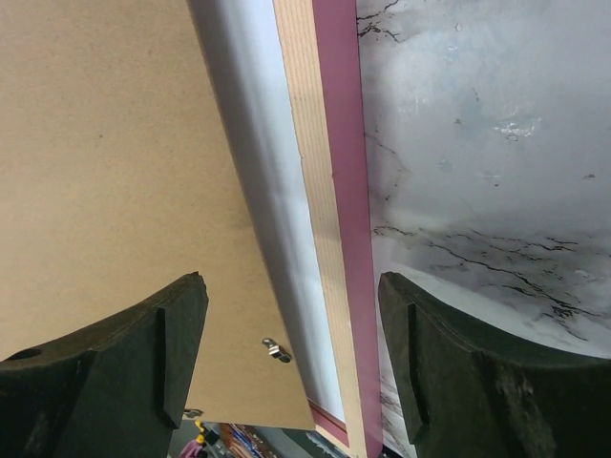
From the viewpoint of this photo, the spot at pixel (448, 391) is 81 mm away.
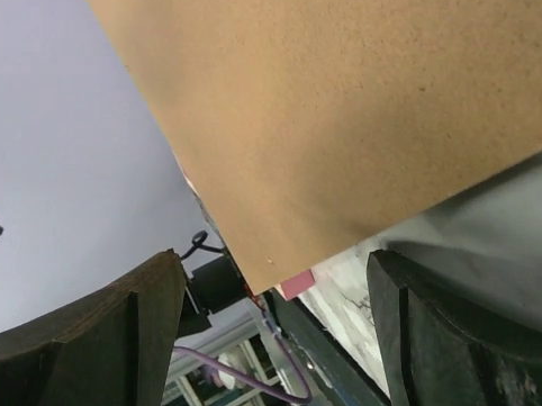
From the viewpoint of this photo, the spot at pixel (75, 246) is 782 mm away.
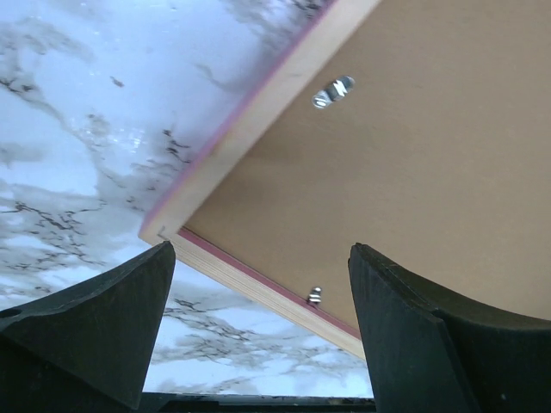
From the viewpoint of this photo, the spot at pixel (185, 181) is 177 mm away.
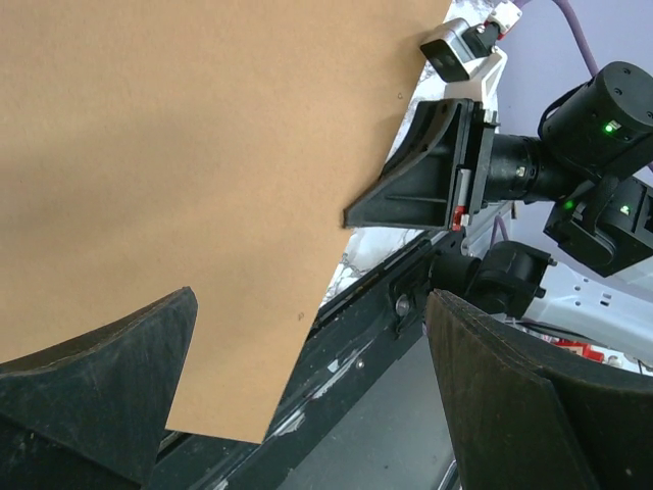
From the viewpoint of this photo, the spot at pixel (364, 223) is 318 mm away.
